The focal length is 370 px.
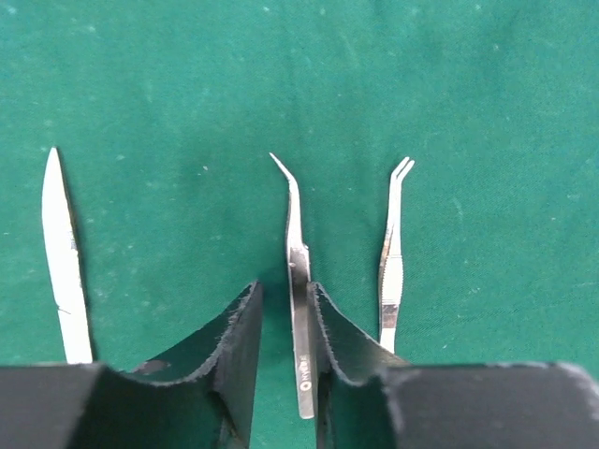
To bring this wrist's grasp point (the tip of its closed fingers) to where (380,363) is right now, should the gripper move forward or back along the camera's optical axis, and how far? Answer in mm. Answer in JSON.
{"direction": "back", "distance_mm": 76}

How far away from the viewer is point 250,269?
0.492ft

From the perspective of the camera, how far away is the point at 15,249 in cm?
14.5

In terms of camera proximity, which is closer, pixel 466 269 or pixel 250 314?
pixel 250 314

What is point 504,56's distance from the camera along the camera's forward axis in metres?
0.13

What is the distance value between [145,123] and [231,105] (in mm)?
33

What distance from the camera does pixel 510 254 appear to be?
153 mm

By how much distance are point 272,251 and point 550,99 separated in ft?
0.40

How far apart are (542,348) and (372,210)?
103 millimetres

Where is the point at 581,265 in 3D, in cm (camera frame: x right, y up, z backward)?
(11.8, -1.6, -15.5)

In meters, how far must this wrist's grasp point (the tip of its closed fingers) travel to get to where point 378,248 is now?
0.04

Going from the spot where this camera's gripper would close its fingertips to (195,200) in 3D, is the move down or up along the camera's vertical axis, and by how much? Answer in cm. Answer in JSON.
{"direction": "up", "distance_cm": 3.5}

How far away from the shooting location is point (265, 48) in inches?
5.15

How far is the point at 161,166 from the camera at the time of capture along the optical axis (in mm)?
139

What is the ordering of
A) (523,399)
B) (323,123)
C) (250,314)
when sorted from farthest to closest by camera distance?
(323,123) → (250,314) → (523,399)

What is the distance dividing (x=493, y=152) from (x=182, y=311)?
14.2 cm

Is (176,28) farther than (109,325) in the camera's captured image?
No

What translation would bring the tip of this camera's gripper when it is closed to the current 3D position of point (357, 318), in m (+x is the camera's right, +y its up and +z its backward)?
(0.030, -0.015, -0.009)

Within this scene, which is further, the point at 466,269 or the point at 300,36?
the point at 466,269

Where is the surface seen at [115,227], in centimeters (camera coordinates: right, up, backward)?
(-7.6, 0.0, -14.4)

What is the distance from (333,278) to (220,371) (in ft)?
0.28

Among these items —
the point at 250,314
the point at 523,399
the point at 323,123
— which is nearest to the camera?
the point at 523,399

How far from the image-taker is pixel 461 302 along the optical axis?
157 millimetres

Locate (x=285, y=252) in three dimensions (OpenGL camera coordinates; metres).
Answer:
(-0.008, -0.010, -0.148)

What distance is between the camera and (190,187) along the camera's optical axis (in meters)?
0.14

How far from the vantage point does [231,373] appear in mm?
84

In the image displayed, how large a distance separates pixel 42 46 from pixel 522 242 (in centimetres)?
19.9
